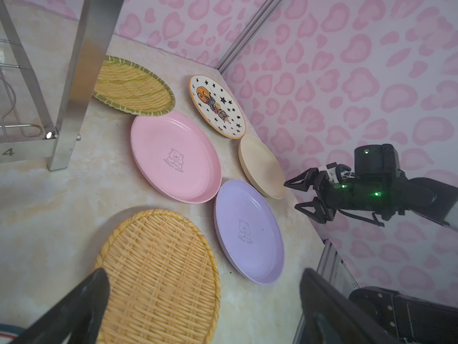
the yellow woven-pattern plate @ (157, 260) offset from the gripper tips along pointing direction: 121mm
the lilac plate @ (248, 231) depth from viewpoint: 430mm
the lilac plate @ (248, 231) left/right of gripper: Right
lateral gap from the gripper to the yellow woven-pattern plate @ (157, 260): Left: 61mm
